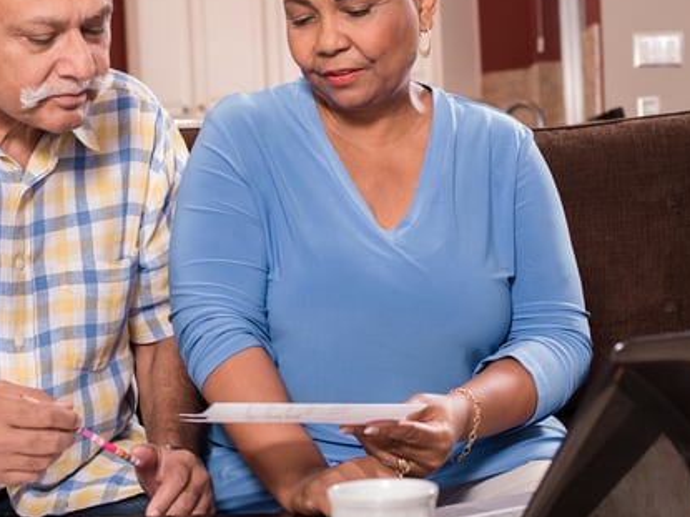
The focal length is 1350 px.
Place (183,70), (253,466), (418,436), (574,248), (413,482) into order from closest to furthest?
(413,482)
(418,436)
(253,466)
(574,248)
(183,70)

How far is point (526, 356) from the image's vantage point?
1.50 meters

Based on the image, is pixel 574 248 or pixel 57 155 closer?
pixel 57 155

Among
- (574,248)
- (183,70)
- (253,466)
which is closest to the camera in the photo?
(253,466)

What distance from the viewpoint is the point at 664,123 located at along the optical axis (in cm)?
206

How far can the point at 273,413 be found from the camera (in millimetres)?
1015

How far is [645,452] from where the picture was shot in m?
0.94

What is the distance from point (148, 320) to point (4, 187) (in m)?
0.26

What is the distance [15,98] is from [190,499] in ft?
1.67

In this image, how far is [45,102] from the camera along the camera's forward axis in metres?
1.55

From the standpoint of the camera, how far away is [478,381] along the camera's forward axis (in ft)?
4.72

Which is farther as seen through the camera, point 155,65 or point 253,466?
point 155,65

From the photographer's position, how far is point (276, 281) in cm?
153

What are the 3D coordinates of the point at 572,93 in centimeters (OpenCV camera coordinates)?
(108, -78, 648)

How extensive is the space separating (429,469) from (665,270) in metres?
0.87

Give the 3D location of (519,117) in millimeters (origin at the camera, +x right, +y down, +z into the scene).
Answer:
(888, -721, 6919)

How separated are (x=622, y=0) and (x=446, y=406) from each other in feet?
13.6

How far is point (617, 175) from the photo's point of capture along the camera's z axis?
2033 millimetres

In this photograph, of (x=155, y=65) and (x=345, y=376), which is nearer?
(x=345, y=376)

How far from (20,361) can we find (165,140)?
0.36 m

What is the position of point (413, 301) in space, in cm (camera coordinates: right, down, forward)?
(8, 5, 151)

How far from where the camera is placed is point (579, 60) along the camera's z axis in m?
6.63

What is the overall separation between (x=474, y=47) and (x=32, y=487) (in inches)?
232
